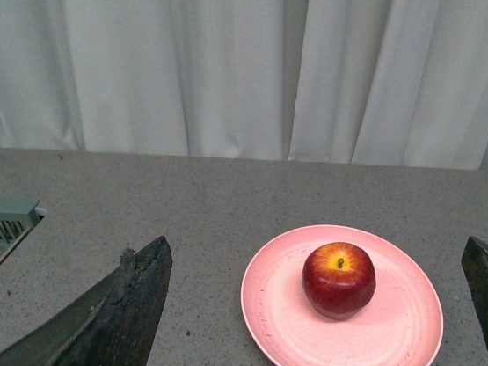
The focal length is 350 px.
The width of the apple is 78 millimetres.
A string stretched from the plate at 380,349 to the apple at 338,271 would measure 94 millimetres.
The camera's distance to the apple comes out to 366 millimetres.
